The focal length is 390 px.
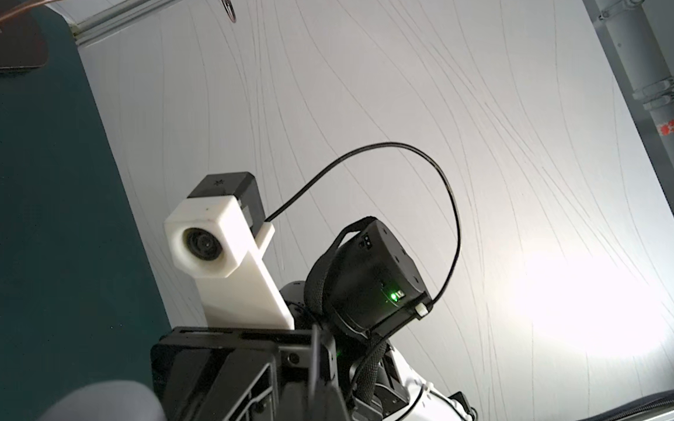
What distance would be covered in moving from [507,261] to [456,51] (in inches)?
15.14

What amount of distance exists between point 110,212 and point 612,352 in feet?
3.016

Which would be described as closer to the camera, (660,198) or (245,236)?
(245,236)

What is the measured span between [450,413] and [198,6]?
31.20 inches

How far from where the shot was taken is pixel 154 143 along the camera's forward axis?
77.7cm

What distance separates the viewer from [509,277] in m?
0.757

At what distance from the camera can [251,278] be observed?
19.6 centimetres

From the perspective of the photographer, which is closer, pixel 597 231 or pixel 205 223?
pixel 205 223

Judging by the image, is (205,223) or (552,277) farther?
(552,277)

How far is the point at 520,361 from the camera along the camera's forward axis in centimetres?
75.9

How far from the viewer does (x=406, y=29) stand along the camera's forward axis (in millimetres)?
759

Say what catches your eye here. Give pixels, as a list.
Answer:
- thin black cable (392, 144)

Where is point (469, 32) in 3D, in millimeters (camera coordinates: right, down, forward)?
(251, -321, 754)

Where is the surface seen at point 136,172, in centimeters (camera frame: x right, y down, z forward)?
(-40.5, -7.3, 76.5)

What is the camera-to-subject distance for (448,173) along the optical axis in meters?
0.759

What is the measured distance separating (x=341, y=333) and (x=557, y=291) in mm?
626

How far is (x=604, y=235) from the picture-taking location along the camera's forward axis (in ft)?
2.454

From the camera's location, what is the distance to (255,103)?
771mm
